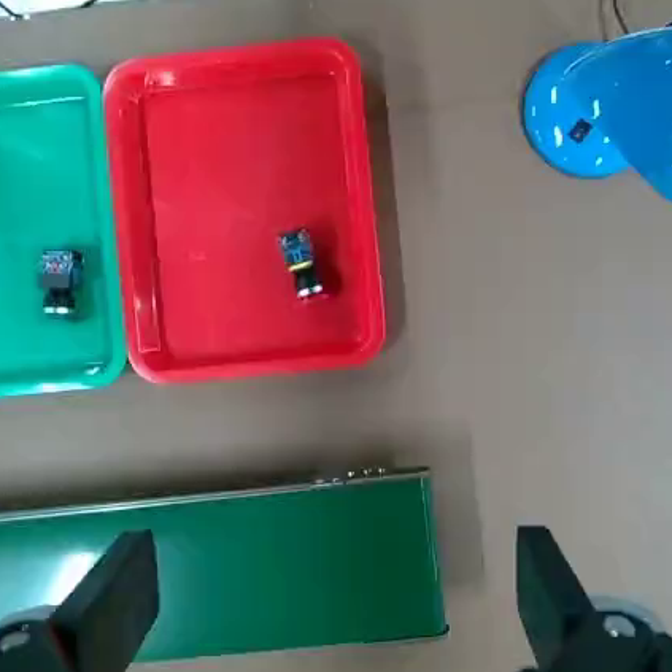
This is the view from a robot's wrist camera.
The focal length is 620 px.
Input: How far does the arm still need to advance before the fingertips are even with the blue lamp (inches)? Just the number.
Output: 7.9
Input: Which side of the fingers is the blue lamp on, and how far over (inches)? Just the number. Count left as positive.
Output: -6.3
Input: wrist cam says up or down from the tool axis for the blue lamp?
Output: up
